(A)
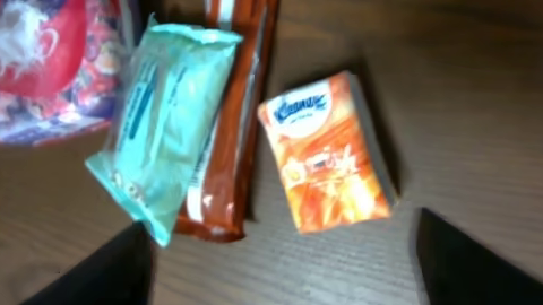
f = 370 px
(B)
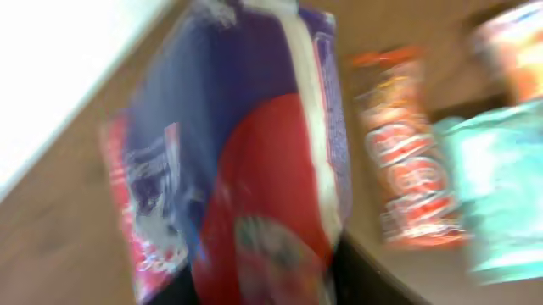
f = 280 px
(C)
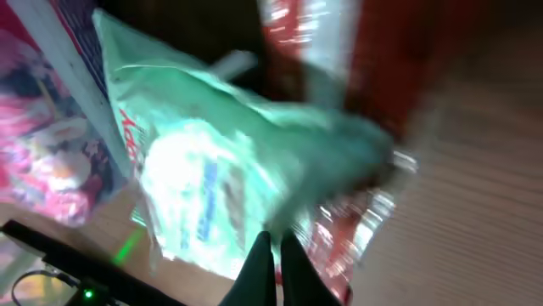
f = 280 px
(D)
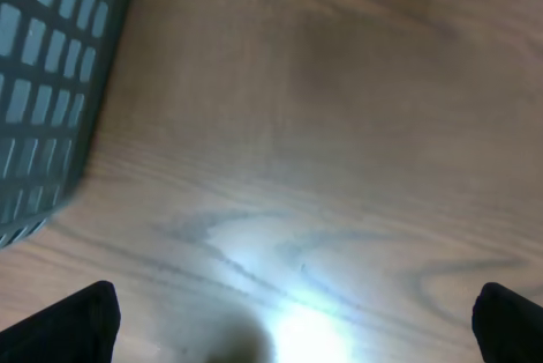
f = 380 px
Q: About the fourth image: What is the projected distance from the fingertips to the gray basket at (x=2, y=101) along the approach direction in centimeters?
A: around 13.4 cm
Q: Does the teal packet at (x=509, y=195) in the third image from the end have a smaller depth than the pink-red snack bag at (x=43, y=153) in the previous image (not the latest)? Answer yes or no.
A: no
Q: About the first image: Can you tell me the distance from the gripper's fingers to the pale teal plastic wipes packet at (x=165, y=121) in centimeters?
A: around 12.4 cm
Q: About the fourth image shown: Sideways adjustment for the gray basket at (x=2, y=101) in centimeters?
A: left 16.4 cm
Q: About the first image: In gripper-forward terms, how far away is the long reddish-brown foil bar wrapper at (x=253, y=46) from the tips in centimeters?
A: around 13.7 cm
